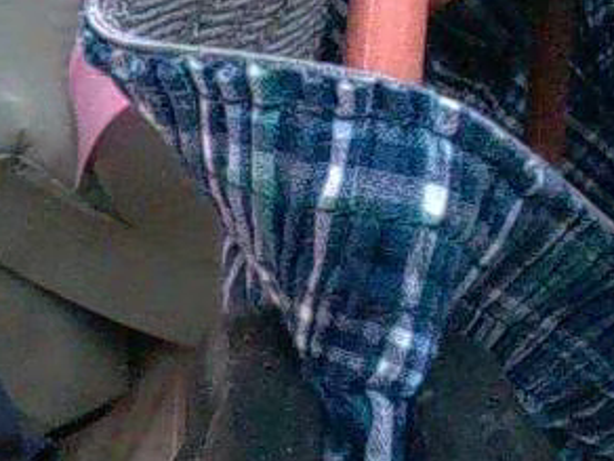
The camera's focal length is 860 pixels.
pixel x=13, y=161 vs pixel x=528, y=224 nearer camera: Pixel x=528, y=224.
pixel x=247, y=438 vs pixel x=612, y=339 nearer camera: Pixel x=247, y=438.
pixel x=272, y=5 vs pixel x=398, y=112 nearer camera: Pixel x=398, y=112.
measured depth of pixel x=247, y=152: 6.8 cm.
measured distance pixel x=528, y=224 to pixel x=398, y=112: 2.0 cm.
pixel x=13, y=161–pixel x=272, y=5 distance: 79.7 cm.
